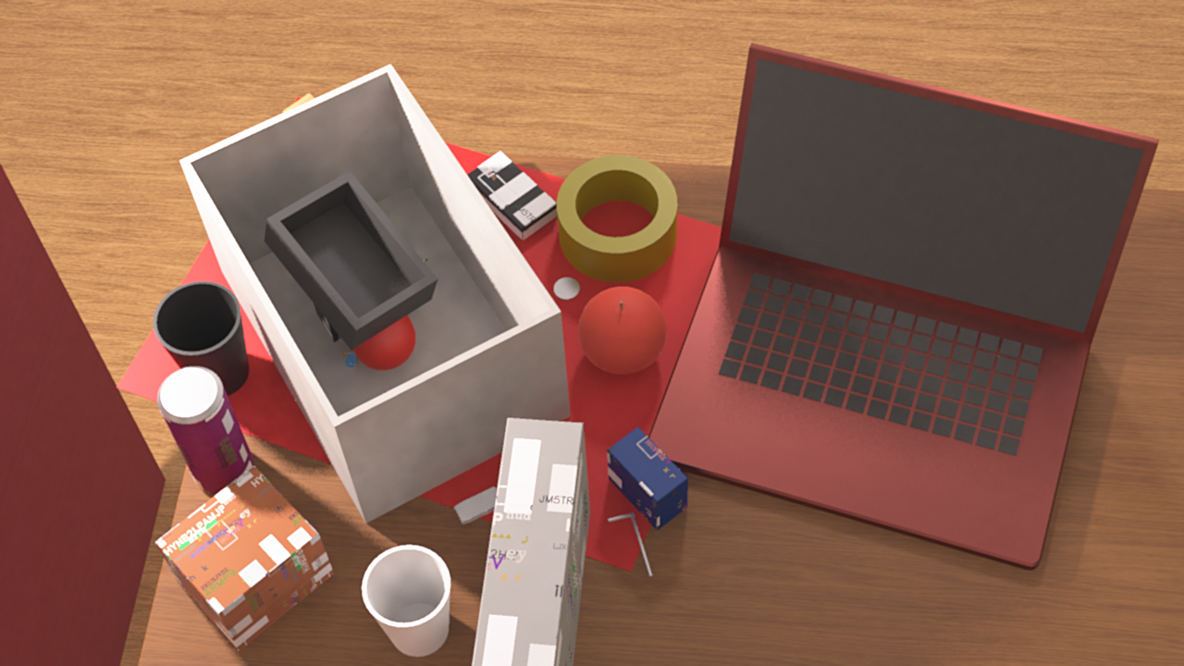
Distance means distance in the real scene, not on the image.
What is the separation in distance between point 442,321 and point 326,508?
206 mm

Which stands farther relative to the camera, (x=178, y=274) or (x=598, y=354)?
(x=178, y=274)

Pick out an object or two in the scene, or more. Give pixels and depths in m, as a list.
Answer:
- cup [410,598]: 1.453 m
- laptop [902,303]: 1.588 m

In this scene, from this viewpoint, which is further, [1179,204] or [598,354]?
[1179,204]

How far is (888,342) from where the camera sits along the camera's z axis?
5.139 feet

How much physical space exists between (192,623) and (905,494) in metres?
0.60

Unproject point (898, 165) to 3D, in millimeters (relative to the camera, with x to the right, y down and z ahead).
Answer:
(262, -143, 1516)

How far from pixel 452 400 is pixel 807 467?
1.017 feet

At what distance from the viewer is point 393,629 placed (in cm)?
137.4

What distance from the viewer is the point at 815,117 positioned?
4.972ft

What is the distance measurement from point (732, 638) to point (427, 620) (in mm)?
253

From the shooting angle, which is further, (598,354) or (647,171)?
(647,171)

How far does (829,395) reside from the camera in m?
1.54

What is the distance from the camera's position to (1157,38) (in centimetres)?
277.5

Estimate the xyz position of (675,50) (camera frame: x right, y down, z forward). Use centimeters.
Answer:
(13.2, -44.5, 279.7)

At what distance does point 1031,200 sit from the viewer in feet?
4.90

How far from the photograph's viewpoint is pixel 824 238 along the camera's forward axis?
158.5 cm

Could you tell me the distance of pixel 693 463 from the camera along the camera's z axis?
1511 millimetres
